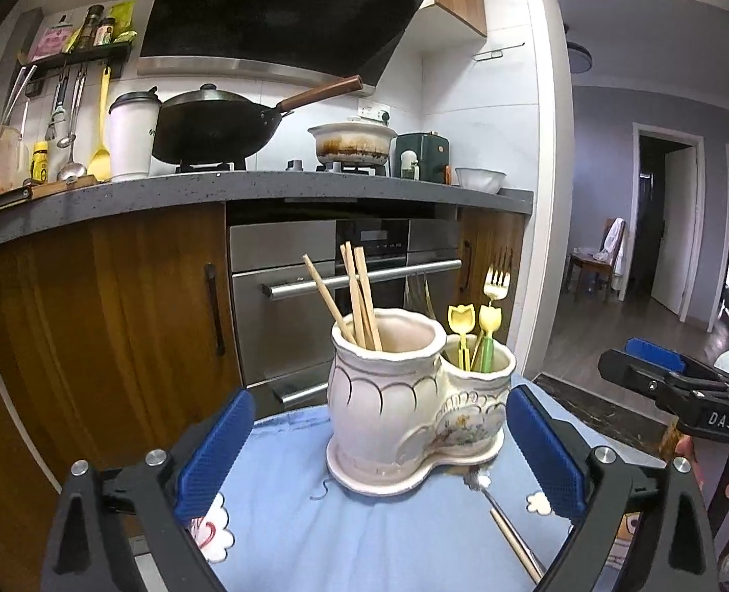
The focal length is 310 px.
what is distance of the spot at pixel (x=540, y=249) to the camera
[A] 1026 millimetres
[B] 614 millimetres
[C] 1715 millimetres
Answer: A
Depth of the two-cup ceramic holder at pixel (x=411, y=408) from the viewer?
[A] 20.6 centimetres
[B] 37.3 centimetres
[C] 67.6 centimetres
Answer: A
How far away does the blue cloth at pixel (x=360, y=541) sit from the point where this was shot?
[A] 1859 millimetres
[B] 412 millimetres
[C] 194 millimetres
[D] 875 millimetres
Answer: C
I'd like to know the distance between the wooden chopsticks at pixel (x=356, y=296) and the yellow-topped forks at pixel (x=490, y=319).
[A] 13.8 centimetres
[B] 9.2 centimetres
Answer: A
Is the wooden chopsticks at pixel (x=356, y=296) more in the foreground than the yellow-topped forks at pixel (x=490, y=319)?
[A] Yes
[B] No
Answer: A
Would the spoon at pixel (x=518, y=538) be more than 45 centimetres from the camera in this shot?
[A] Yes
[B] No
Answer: B
